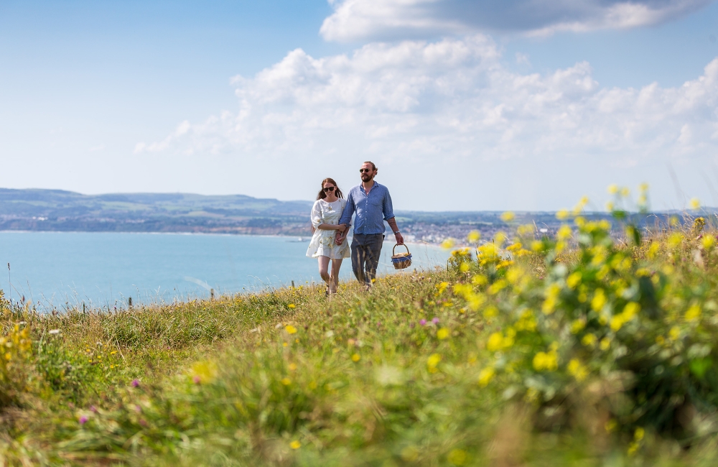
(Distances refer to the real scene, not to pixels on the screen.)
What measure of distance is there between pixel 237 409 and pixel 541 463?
6.48 ft

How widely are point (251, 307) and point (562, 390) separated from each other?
754cm

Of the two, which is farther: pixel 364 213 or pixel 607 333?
pixel 364 213

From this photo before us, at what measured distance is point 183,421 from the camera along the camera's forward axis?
12.4 feet

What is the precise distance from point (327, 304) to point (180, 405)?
3337 mm

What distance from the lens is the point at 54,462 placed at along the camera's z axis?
12.2ft

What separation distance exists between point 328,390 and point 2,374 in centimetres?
305

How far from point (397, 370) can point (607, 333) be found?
1258mm

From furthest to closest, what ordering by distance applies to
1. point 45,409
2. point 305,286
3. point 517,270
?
point 305,286 → point 45,409 → point 517,270

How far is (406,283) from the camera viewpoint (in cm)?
734

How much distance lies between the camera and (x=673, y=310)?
10.3 feet

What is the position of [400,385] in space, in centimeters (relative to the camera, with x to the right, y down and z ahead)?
(25, 93, 331)

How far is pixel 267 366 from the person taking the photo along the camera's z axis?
4004 millimetres

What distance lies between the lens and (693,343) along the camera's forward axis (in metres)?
3.01

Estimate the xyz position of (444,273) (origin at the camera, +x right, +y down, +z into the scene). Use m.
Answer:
(1.24, 0.58, 7.82)

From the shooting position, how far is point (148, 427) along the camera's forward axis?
12.7 ft

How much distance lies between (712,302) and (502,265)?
288 cm

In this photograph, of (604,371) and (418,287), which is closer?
(604,371)

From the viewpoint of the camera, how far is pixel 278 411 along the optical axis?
3.49 meters

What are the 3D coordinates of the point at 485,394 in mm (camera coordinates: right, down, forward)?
(732, 926, 3119)

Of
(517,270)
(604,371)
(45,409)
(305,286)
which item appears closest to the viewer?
(604,371)

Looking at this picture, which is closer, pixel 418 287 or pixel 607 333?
pixel 607 333

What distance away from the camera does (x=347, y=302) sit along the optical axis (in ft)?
22.4
